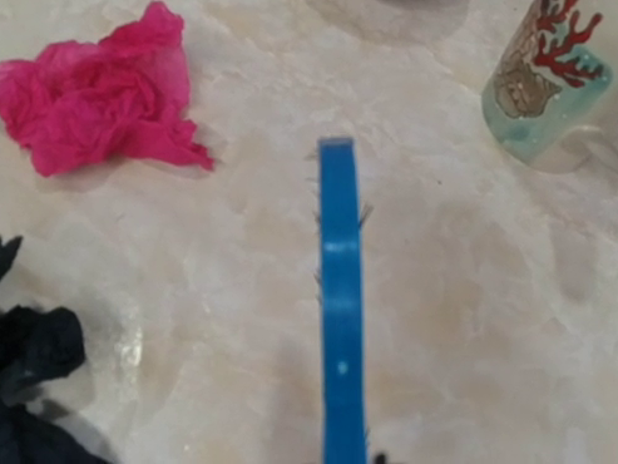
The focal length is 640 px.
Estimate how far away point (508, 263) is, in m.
0.313
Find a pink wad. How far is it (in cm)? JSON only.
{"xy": [82, 105], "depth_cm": 26.4}
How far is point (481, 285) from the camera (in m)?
0.303
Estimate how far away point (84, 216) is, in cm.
27.2
